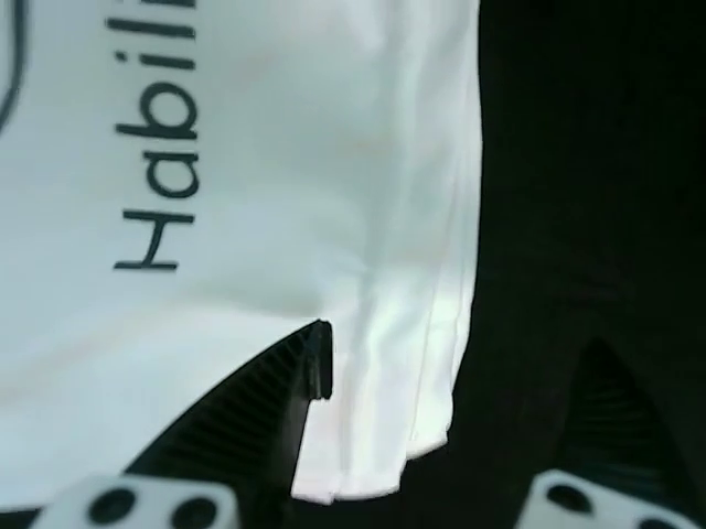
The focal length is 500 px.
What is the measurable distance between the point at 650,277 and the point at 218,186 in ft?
0.43

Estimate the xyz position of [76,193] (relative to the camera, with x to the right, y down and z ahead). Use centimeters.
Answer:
(-8.1, -2.0, 14.0)

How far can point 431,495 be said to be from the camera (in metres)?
0.18

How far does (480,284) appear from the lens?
0.508ft

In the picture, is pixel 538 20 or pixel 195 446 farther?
pixel 538 20

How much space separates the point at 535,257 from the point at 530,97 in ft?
0.15

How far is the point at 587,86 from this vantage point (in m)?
0.14

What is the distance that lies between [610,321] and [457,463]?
0.07 meters

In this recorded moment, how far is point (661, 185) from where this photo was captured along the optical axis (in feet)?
0.48

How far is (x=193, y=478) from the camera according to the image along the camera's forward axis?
89 millimetres

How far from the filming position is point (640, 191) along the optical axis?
147mm

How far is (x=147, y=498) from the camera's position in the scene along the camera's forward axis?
0.260 ft

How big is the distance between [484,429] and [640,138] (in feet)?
0.34

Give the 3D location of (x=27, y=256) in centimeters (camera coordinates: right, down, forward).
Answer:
(-9.5, -0.2, 13.9)

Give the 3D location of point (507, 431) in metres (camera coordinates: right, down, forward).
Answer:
(0.048, 0.057, 0.170)

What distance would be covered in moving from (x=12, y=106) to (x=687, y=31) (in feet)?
0.61

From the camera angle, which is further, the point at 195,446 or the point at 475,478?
the point at 475,478

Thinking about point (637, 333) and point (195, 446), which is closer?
point (195, 446)

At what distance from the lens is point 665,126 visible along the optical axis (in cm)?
14.2

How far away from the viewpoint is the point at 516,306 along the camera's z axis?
0.515 feet
